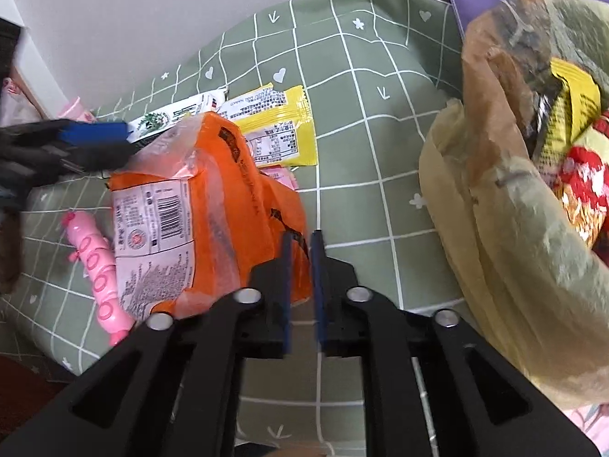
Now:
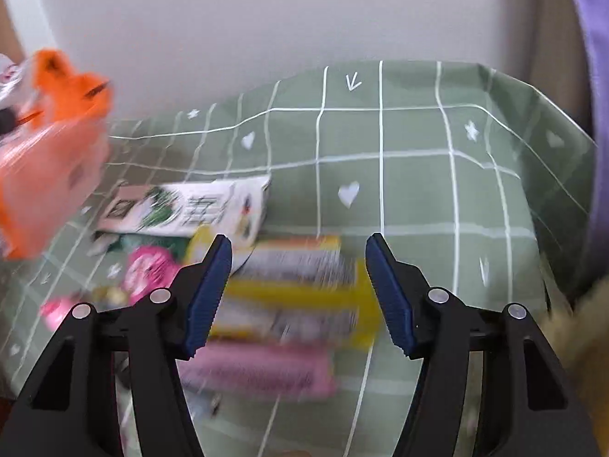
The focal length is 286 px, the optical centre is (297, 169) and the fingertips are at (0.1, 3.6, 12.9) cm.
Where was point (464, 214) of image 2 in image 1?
[357, 63]
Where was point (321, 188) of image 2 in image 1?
[262, 78]
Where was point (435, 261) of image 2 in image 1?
[342, 90]
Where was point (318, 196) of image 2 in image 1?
[261, 83]
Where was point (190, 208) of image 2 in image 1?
[175, 117]
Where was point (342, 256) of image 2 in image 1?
[275, 91]
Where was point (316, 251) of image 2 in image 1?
[257, 93]
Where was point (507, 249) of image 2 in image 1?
[399, 81]
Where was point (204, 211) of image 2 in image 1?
[185, 114]
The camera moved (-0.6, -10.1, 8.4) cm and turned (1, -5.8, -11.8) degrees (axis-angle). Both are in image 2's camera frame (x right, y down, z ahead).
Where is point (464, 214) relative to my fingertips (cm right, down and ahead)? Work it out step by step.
Match in image 1: (357, 63)
Lens distortion: too large to triangulate
Estimated depth ≈ 14.9 cm
Right of the camera ≈ 10.1 cm
Down from the camera ≈ 2.7 cm
Offset = (right, down, depth) - fingertips = (10.1, 2.7, 14.9) - (0.1, 3.6, 12.9) = (10.0, -0.9, 2.0) cm
Is that point where the fingertips would close? no
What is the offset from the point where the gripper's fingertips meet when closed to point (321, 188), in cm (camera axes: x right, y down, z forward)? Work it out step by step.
Match in image 1: (262, 78)
Lens distortion: small
With the camera's turn undone = (262, 78) rotated by (-1, 5.8, 11.8) degrees = (310, 82)
Parallax in y = 82 - 188 = -106 px
Pixels from centre = 82 - 169 = -87 px
Depth = (focal length × move down - pixels from centre × move ahead) / parallax = (286 × (-10.1) - (-87) × 8.4) / (-106) = (-2888.6 - (-730.8)) / (-106) = -2157.8 / (-106) = 20.4 cm
Right of the camera = (x - centre x) × depth / focal length = (321 - 297) × 20.4 / 286 = 1.7 cm
Down from the camera = (y - centre y) × depth / focal length = (188 - 169) × 20.4 / 286 = 1.4 cm
Offset = (right, down, depth) - fingertips = (1.7, 1.4, 20.4) - (0.1, 3.6, 12.9) = (1.6, -2.2, 7.5) cm
Is that point where the fingertips would close? no
